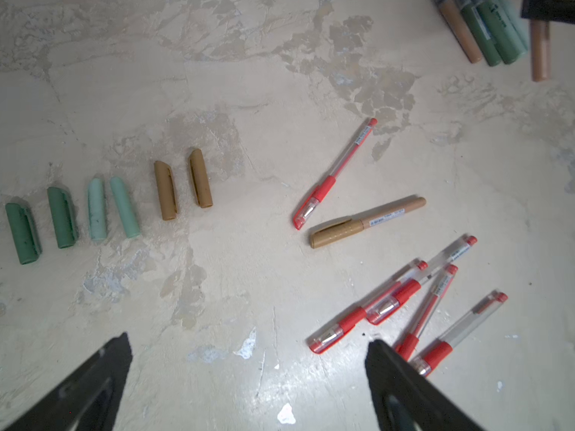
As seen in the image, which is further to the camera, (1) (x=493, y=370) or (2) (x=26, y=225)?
(1) (x=493, y=370)

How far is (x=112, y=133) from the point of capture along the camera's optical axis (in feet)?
0.801

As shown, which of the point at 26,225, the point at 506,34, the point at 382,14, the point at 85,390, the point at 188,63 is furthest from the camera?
the point at 506,34

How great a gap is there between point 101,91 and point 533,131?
0.513m

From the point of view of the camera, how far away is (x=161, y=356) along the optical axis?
0.233 meters

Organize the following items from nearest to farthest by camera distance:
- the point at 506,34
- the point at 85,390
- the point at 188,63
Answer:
the point at 85,390 < the point at 188,63 < the point at 506,34

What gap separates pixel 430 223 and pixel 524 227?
0.375 ft

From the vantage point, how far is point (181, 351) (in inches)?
9.36

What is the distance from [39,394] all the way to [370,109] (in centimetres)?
43.8

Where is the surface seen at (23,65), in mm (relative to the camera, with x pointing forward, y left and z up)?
(230, 287, 154)

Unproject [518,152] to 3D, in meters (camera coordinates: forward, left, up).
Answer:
(0.353, -0.272, 0.072)

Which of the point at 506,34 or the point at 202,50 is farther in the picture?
the point at 506,34

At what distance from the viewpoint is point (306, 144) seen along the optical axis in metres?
0.293

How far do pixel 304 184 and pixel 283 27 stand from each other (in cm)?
18.3

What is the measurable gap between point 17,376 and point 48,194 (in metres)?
0.162

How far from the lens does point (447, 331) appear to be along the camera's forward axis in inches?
11.97

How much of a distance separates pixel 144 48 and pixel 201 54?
64mm

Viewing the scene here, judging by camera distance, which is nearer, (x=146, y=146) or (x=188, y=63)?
(x=146, y=146)

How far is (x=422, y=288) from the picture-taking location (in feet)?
0.996

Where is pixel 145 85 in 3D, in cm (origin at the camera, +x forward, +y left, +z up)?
(25.8, 15.9, 13.5)

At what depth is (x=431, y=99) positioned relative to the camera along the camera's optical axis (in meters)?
0.336

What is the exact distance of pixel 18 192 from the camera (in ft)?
0.710

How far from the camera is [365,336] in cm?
28.3
